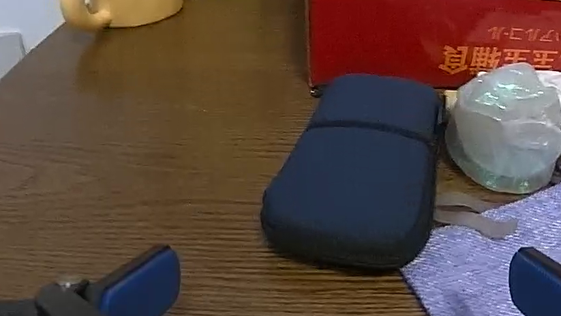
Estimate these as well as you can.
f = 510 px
Is the red cardboard box at pixel (384, 12) closer to the camera or farther from it than the navy soft case at pixel (350, 197)?
1) closer
2) farther
2

Can you confirm whether the navy soft case at pixel (350, 197) is wider than 0.03 meters?
1) Yes
2) No
1

Must the red cardboard box at pixel (384, 12) go left or right to be in the horizontal centre of the picture?
1) left
2) right
1

